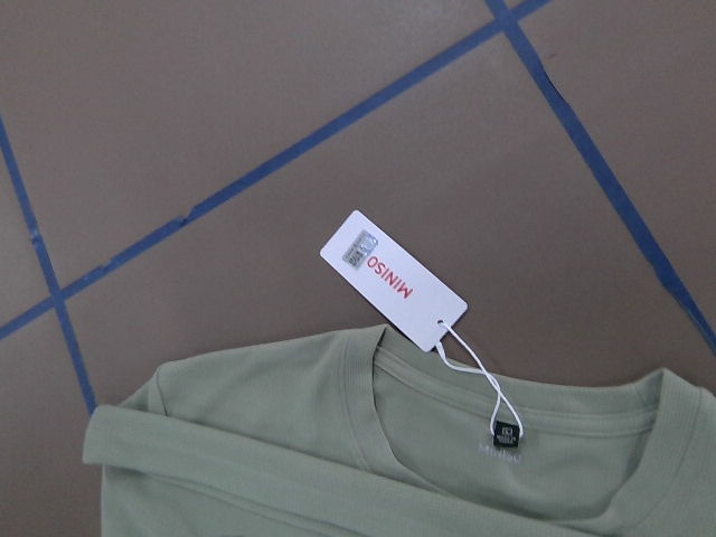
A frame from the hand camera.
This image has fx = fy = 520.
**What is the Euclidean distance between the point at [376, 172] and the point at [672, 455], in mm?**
Roughly 241 mm

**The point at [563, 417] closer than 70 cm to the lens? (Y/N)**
Y

